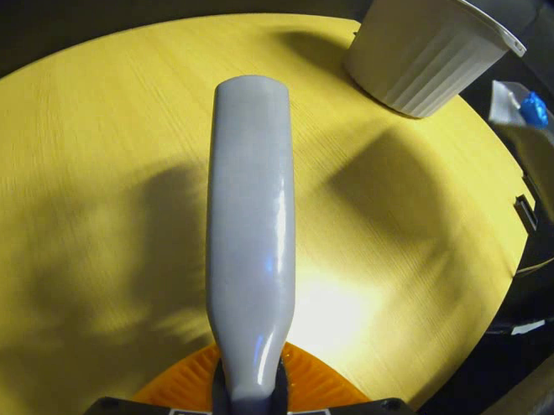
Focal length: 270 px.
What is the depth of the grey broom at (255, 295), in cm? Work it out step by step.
Actual size ≈ 3.1 cm
Endpoints: (207, 295), (294, 295)
Apparent size = 294 - 207 = 87 px
Depth = focal length × actual size / apparent size = 270 × 3.1 / 87 = 9.6 cm
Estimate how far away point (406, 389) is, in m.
0.149
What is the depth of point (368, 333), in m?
0.160
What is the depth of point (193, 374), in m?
0.092
